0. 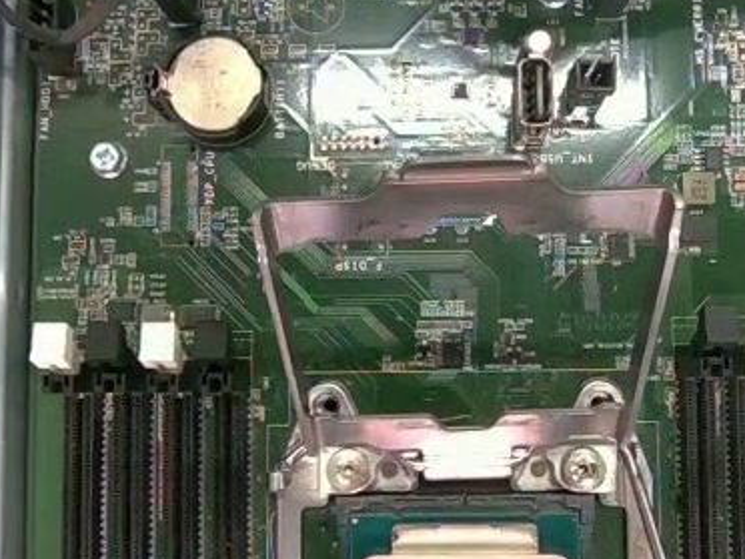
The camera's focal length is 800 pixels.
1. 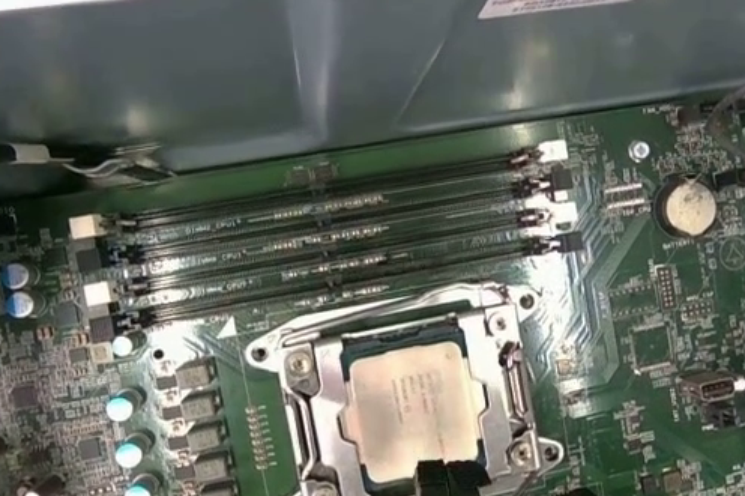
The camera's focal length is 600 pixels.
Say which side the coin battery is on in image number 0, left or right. left
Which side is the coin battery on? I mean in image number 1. right
